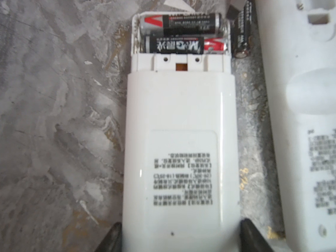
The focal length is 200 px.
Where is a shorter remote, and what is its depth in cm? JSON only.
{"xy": [179, 126], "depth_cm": 9.1}
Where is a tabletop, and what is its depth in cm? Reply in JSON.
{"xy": [10, 88], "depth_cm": 10.9}
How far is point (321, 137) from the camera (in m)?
0.098
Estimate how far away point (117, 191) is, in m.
0.107
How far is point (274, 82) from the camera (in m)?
0.106
